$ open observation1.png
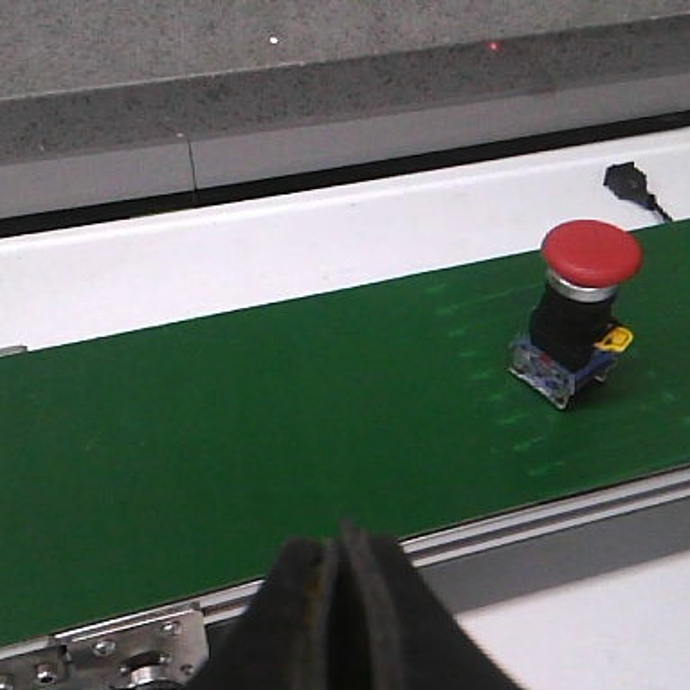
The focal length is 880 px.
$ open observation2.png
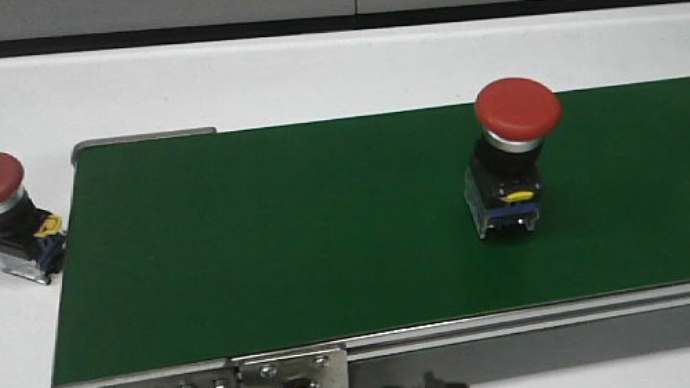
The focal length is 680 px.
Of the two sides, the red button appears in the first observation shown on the right.
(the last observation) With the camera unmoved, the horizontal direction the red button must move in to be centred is left.
